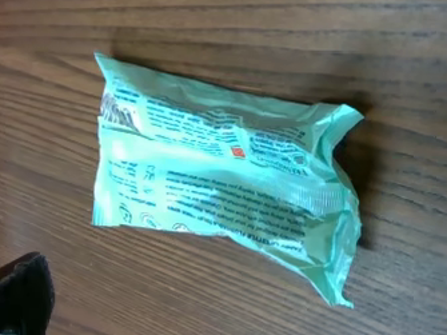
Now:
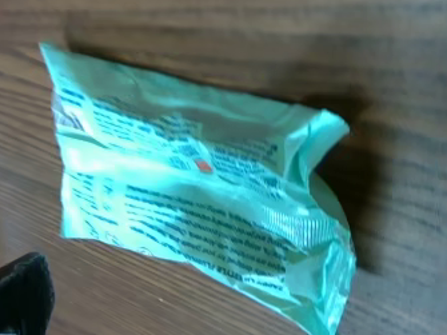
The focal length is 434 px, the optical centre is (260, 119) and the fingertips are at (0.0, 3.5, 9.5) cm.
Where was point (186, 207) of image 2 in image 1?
[220, 187]
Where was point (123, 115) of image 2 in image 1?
[175, 109]
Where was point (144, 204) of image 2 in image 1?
[184, 186]
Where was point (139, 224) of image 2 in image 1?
[176, 204]
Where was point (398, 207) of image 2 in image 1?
[391, 190]
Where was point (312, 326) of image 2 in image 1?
[322, 285]
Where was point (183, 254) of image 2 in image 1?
[218, 224]
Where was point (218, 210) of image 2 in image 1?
[247, 189]
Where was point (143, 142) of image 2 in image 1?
[190, 131]
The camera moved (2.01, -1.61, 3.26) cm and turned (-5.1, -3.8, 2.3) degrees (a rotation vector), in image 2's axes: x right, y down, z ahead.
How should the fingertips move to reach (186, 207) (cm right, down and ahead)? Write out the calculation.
Same point in image 1: (220, 187)
Lens distortion: small
With the camera's turn undone = (220, 187) rotated by (5.1, 3.8, -2.3) degrees = (251, 149)
Parallax in x = 251 - 186 = 65 px
Pixels from centre = 251 - 260 = -9 px
Depth = (focal length · move right - pixels from centre · move ahead) / parallax = (434 · 2.01 - (-9) · 3.26) / 65 = (872.34 - (-29.34)) / 65 = 901.68 / 65 = 13.9 cm
Right of the camera = (x - centre x) · depth / focal length = (186 - 260) · 13.9 / 434 = -2.4 cm
Down from the camera = (y - centre y) · depth / focal length = (207 - 119) · 13.9 / 434 = 2.8 cm
Offset = (right, down, depth) - fingertips = (-2.4, 2.8, 13.9) - (0.0, 3.5, 9.5) = (-2.4, -0.7, 4.4) cm
Is that point where the fingertips would close? no
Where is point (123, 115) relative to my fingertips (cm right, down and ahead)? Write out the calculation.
Same point in image 1: (175, 109)
Lens distortion: small
With the camera's turn undone = (175, 109) rotated by (5.1, 3.8, -2.3) degrees = (203, 73)
Parallax in x = 203 - 123 = 80 px
Pixels from centre = 203 - 260 = -57 px
Depth = (focal length · move right - pixels from centre · move ahead) / parallax = (434 · 2.01 - (-57) · 3.26) / 80 = (872.34 - (-185.82)) / 80 = 1058.16 / 80 = 13.2 cm
Right of the camera = (x - centre x) · depth / focal length = (123 - 260) · 13.2 / 434 = -4.2 cm
Down from the camera = (y - centre y) · depth / focal length = (115 - 119) · 13.2 / 434 = -0.1 cm
Offset = (right, down, depth) - fingertips = (-4.2, -0.1, 13.2) - (0.0, 3.5, 9.5) = (-4.2, -3.6, 3.7) cm
Is that point where the fingertips would close? no
